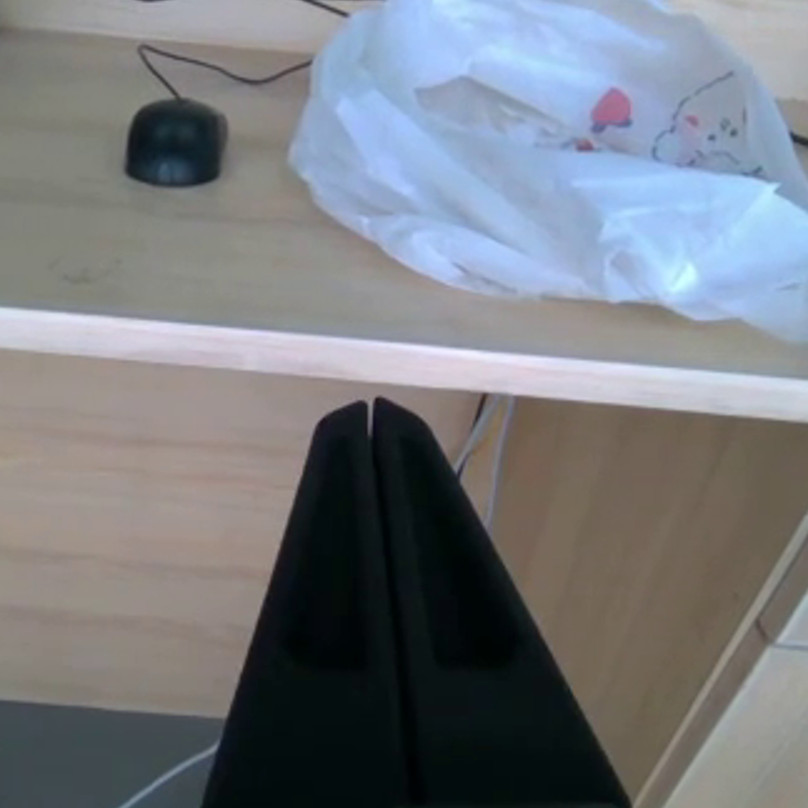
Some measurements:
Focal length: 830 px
<question>Look at the bag at [581, 208]: is the black mouse to its left or its right in the photo?</question>
<answer>left</answer>
<question>Would getting the bag at [581, 208] to the black mouse involve moving it closer to the camera or farther from the camera?</question>
<answer>farther</answer>
<question>Is the black mouse wider than 2 centimetres across?</question>
<answer>yes</answer>
